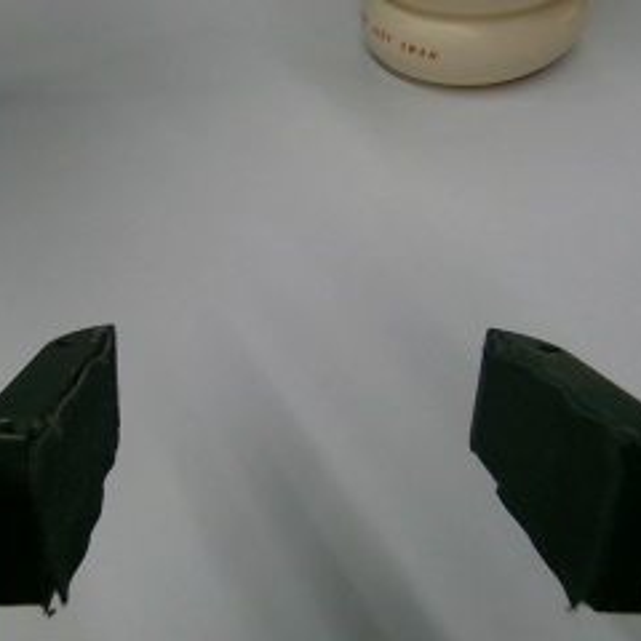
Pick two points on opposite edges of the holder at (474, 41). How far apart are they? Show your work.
True span ≈ 8.9 cm
Edges: (367, 44), (572, 44)
Apparent span = 572 - 367 = 205 px
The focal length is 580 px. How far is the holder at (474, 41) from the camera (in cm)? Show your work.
Distance = focal length * true span / apparent span = 580 * 8.9 / 205 = 25.2 cm
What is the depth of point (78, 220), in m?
0.26
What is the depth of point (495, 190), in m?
0.23
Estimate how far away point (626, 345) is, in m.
0.18
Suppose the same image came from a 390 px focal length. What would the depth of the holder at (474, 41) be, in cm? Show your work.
Distance = focal length * true span / apparent span = 390 * 8.9 / 205 = 16.9 cm
